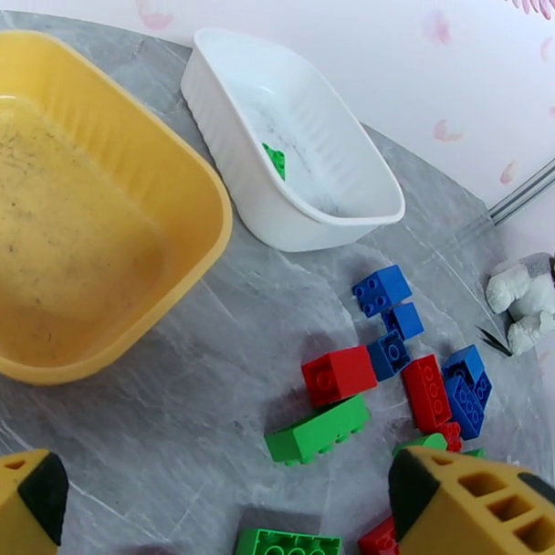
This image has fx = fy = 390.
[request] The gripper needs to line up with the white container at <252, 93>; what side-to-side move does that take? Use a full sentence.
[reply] Compared with the fingertips, the white container at <252, 93> sits off to the side by 1.0 inches right.
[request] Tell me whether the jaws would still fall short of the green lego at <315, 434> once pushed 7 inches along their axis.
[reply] no
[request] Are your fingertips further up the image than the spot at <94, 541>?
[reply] Yes.
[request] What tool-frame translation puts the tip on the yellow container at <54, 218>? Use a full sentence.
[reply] Your fingertips get to the yellow container at <54, 218> if you move the hand 4.5 inches left, 0.8 inches up and 6.3 inches forward.
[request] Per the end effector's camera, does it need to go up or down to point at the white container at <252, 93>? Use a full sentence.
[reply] In the camera picture, the jaws need to travel toward the white container at <252, 93> by going up.
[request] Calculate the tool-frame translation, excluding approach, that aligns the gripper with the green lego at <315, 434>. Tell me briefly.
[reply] You'd move 1.9 inches right and 3.5 inches down.
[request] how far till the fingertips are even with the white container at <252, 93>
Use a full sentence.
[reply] The gripper's remaining advance to be level with the white container at <252, 93> is 15.4 inches.
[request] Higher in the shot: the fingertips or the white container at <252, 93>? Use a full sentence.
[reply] In the shot, the white container at <252, 93> appears higher than the fingertips.
